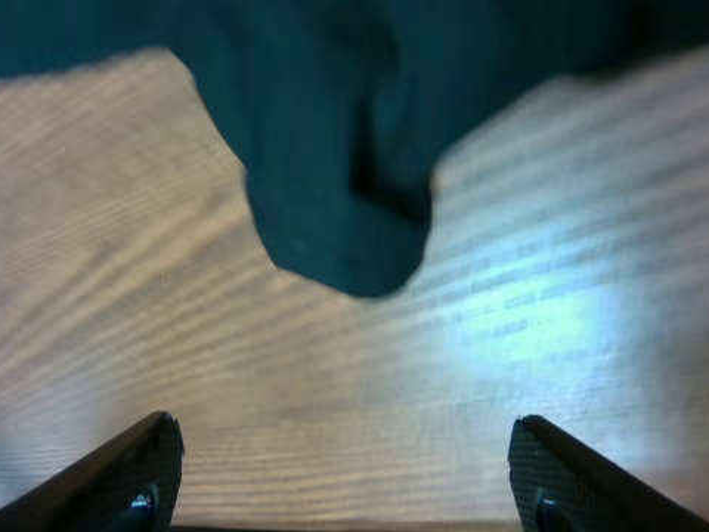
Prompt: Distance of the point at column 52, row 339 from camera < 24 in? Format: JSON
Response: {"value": true}

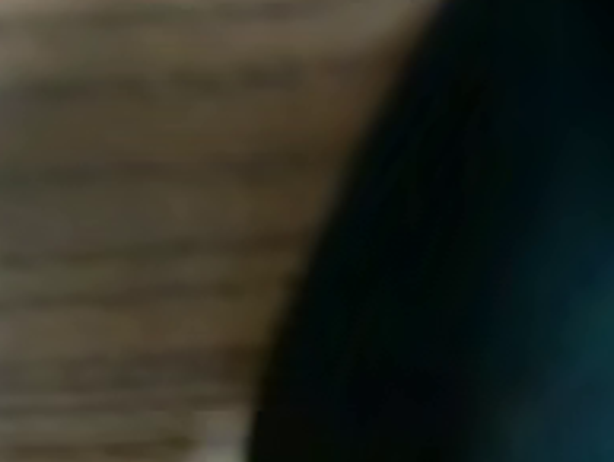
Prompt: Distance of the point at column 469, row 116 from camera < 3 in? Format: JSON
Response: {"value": false}

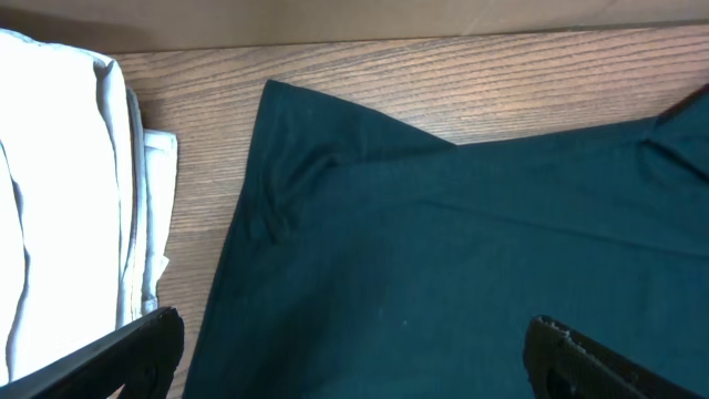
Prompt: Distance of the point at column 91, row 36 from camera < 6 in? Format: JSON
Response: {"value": false}

